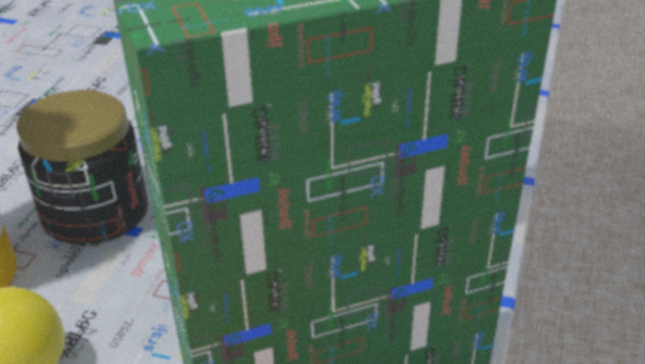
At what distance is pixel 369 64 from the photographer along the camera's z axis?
0.362 m

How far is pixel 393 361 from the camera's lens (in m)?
0.491

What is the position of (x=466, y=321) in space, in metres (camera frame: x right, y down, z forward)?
(0.089, 0.086, 0.494)

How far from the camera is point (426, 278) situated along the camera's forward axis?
1.500ft

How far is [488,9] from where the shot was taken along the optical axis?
1.210ft

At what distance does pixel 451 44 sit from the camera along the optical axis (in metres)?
0.372

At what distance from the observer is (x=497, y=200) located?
44.2 centimetres

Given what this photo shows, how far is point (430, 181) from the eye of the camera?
41.6cm

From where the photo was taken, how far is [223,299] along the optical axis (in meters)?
0.410

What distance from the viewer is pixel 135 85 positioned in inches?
14.17
